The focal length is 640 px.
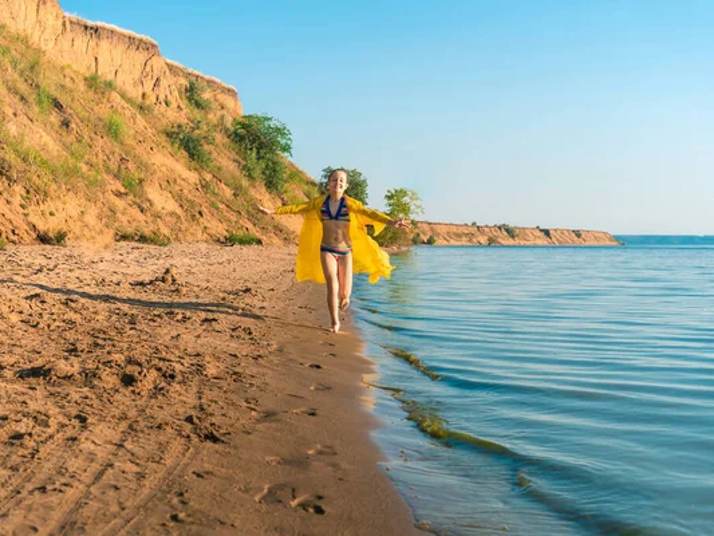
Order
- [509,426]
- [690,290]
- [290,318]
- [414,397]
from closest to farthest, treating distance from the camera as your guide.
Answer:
[509,426] < [414,397] < [290,318] < [690,290]

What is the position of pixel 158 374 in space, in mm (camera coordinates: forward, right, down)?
(4865, -1510, 811)

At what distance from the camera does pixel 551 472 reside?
3.81 meters

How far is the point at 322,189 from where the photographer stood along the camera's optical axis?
168 ft

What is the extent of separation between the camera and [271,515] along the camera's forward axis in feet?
9.39

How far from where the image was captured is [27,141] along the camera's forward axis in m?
17.6

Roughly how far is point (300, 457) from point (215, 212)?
2599 cm

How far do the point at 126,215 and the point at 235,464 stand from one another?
19.7 meters

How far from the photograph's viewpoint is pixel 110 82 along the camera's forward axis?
97.5 ft

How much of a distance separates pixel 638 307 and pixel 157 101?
2884 centimetres

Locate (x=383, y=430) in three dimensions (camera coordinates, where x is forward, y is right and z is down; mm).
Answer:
(4506, 190, 1154)

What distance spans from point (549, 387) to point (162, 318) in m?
4.43

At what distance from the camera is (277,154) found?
41.2 m

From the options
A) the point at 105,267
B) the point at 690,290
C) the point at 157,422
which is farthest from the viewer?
the point at 690,290

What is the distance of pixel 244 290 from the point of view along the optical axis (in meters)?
11.5

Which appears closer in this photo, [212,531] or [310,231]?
[212,531]

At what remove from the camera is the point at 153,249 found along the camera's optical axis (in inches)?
703

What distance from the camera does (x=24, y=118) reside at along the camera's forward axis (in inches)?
736

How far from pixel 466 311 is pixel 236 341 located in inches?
244

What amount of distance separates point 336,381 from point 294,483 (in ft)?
8.31

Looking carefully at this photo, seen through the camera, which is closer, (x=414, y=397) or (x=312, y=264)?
(x=414, y=397)

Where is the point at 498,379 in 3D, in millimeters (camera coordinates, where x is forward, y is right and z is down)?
(6313, 1415, 1114)

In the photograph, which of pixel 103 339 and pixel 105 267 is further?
pixel 105 267
